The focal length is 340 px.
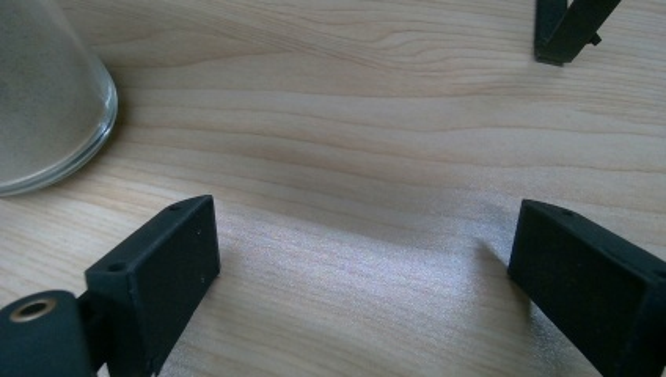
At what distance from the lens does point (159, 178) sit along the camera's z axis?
6.7 centimetres

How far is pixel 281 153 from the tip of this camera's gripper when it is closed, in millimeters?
49

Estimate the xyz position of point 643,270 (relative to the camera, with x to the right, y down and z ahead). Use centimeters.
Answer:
(3.2, 0.8, 3.4)

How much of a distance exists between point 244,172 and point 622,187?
0.245 ft

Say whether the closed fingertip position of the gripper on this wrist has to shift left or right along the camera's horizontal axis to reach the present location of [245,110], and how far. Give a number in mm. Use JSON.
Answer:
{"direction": "left", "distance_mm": 28}

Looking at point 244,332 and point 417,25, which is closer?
point 244,332

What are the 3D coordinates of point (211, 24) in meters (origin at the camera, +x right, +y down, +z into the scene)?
(-0.031, -0.042, 0.088)

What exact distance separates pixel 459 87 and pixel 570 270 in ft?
0.164

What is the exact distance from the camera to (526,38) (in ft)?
0.287

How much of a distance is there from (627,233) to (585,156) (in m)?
0.017

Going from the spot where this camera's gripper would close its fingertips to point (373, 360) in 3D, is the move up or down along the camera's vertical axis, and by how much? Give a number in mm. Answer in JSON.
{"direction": "down", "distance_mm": 20}

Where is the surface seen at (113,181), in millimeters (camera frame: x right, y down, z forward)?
(-43, -1, 66)

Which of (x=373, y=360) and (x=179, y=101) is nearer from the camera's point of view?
(x=373, y=360)

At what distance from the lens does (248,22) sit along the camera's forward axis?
89 mm

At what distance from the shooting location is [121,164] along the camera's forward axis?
0.068 m

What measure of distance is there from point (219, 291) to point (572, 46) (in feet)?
0.300

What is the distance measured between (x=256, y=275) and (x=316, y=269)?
1.0 cm

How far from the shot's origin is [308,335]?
5.3 centimetres

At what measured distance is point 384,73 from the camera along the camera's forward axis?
0.081 m

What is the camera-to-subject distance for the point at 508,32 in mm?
89

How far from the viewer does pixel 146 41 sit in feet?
0.277

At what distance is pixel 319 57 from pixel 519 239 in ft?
0.195

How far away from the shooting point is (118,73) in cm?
8.0

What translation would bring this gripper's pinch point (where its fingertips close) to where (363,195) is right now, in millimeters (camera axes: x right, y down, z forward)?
(-3, -5, -47)

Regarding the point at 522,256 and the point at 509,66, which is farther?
the point at 509,66
